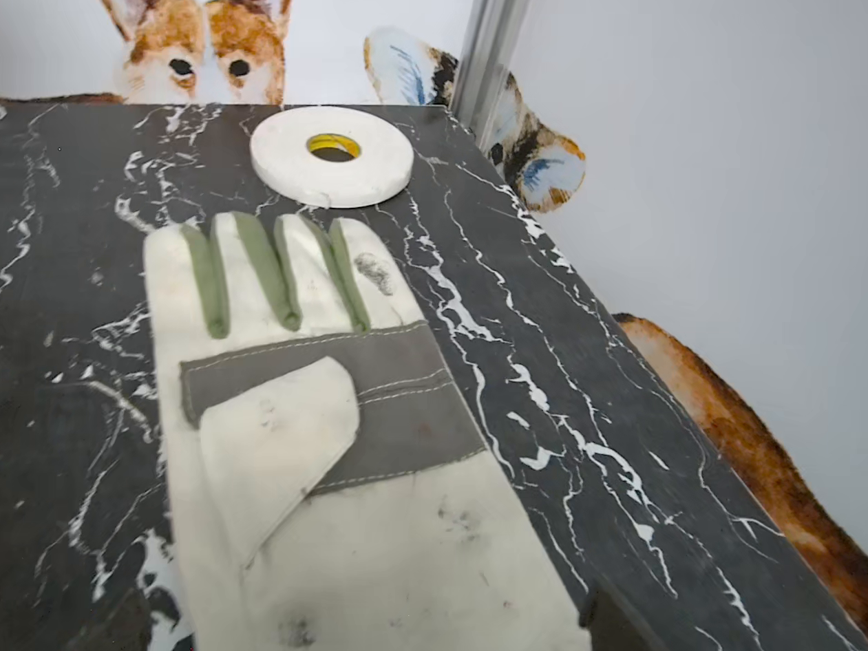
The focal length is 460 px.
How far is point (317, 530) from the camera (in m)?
0.175
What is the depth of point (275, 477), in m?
0.183
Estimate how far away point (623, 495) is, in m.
0.208
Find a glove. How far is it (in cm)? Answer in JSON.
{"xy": [380, 606], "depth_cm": 16.2}
